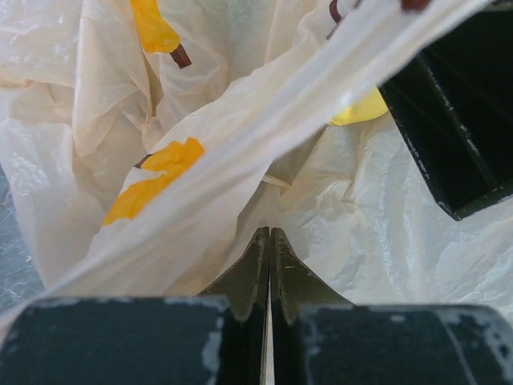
lateral correction for the plastic bag at 58,94 - left
fingers to the plastic bag at 58,94 forward along the tool axis - 0.045 m
